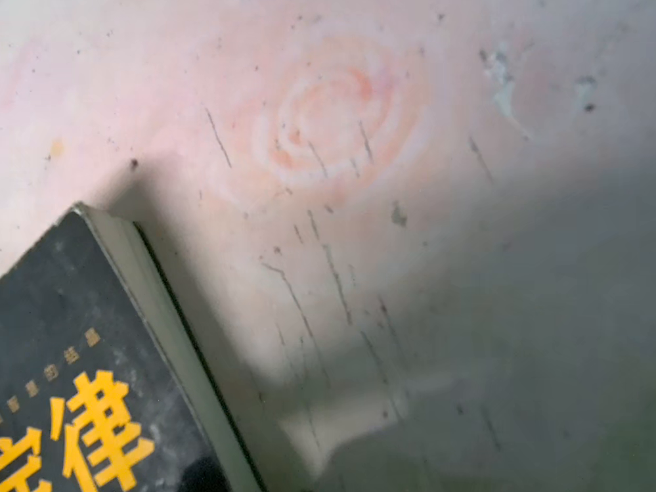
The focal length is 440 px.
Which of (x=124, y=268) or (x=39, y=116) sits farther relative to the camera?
(x=39, y=116)

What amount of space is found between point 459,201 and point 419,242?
1.1 centimetres

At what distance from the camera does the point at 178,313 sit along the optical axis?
11.0cm

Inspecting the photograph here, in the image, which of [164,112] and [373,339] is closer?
[373,339]

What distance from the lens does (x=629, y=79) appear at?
95 mm

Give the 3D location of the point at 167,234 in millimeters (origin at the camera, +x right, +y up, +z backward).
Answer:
(-44, 3, -114)

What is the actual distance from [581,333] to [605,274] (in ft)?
0.04

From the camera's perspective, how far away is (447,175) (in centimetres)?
10.0

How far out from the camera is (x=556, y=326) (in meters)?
0.09

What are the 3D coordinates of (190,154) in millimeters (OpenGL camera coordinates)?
(-37, 23, -115)

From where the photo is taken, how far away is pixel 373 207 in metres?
0.10

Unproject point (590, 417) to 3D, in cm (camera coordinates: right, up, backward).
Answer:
(4.5, -2.8, -8.9)

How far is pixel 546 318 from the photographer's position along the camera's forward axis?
9.3 cm

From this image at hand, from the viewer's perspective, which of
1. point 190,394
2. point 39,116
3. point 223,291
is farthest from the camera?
point 39,116

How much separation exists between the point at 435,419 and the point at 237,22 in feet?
0.33

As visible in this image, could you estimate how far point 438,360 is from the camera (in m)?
0.10

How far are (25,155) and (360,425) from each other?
129 mm

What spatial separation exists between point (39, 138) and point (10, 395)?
0.260 ft

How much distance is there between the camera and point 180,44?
0.396ft

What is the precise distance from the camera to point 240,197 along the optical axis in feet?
0.36

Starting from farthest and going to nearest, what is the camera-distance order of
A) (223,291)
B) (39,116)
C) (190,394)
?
(39,116) → (223,291) → (190,394)

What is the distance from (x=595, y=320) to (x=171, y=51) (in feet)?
0.38
